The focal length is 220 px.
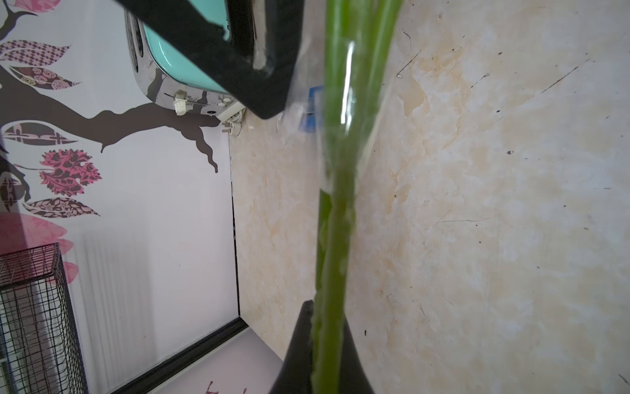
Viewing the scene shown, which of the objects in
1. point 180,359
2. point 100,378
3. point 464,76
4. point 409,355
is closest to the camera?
point 464,76

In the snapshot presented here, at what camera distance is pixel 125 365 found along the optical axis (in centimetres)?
52.3

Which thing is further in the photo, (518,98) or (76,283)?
(76,283)

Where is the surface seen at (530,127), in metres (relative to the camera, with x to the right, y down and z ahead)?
(0.197, -0.053, 0.204)

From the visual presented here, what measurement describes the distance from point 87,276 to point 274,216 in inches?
15.97

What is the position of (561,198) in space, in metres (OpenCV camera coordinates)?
(0.218, 0.008, 0.196)

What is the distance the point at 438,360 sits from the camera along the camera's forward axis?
0.937 feet

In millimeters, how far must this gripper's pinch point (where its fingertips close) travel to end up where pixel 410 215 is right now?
229

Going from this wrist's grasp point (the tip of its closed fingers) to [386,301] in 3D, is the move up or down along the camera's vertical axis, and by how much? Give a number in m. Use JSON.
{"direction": "down", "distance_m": 0.107}

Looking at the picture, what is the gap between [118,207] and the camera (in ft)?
1.602

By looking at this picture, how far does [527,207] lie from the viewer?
212 mm

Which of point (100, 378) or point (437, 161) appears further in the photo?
point (100, 378)

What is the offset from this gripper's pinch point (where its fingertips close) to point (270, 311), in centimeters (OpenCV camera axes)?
(-11.9, 23.8, 46.1)

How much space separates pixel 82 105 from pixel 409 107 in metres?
0.606

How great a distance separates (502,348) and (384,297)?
0.135 m

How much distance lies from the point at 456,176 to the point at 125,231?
2.142ft

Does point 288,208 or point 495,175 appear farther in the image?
point 288,208

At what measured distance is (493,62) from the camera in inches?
8.50

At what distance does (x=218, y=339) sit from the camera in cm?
66.0

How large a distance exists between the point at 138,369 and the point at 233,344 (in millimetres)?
229

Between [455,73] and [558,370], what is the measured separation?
292 millimetres

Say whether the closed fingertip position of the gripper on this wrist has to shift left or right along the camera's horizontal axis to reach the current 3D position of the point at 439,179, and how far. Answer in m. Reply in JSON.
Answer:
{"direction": "right", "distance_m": 0.144}

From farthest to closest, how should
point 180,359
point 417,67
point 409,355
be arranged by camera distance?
point 180,359 → point 409,355 → point 417,67

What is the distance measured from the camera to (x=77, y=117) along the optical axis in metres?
0.432

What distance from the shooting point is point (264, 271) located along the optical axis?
55.2cm

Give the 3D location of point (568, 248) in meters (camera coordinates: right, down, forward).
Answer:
(0.224, 0.050, 0.197)

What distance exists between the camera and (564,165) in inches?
7.57
